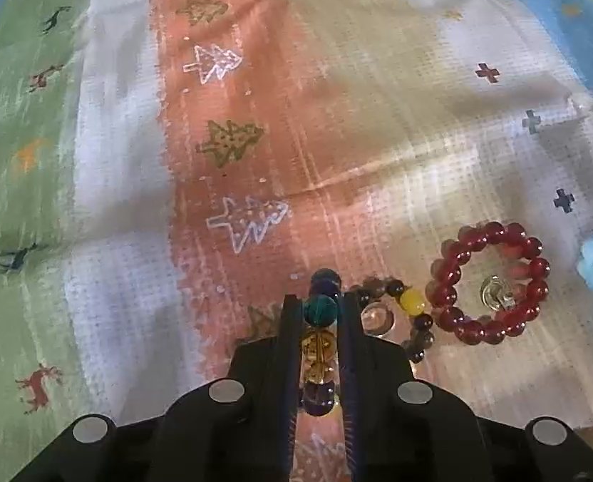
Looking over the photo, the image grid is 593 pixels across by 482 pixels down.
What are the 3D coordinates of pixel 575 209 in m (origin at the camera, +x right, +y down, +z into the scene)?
(0.175, -0.016, 0.235)

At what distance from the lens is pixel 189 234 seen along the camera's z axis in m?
0.226

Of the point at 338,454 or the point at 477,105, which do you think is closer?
the point at 338,454

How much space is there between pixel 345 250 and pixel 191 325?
91mm

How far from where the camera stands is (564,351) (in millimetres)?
206

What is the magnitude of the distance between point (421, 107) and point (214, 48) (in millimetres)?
156

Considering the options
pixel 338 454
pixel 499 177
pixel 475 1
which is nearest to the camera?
pixel 338 454

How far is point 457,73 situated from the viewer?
0.277 meters

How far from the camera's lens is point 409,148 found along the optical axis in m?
0.248

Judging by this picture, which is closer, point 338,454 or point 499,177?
point 338,454

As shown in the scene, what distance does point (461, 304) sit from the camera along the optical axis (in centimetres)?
22.1

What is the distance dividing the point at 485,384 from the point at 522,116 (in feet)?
0.562

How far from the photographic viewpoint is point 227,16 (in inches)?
12.22

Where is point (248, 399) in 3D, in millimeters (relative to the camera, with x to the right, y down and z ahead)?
(-9, 29, 77)

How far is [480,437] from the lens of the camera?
62mm

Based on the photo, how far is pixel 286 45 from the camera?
0.295 metres

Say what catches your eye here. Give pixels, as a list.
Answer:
- dark red bead bracelet (493, 293)

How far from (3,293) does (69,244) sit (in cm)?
5.4
